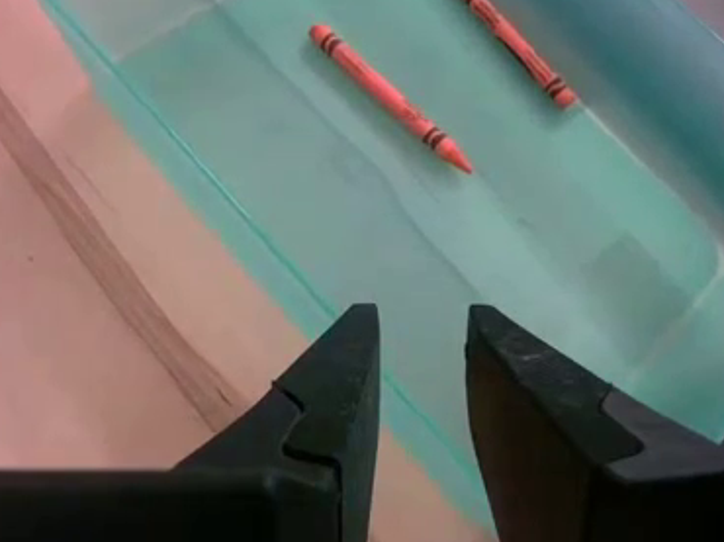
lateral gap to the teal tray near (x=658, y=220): right: 11.6 centimeters
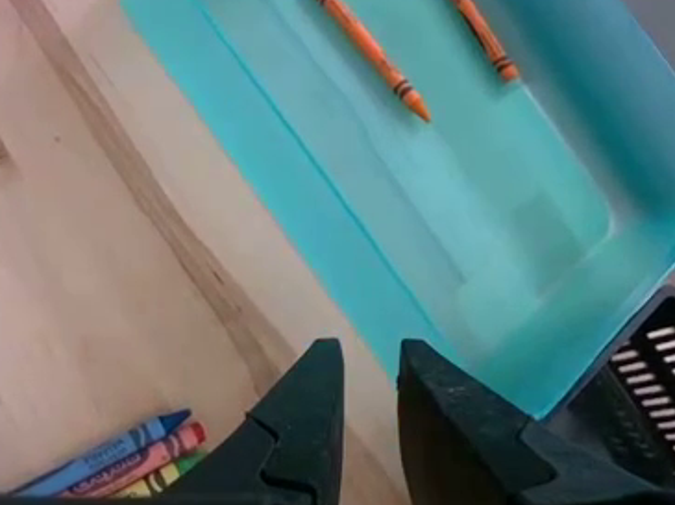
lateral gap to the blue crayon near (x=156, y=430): left: 7.2 centimeters
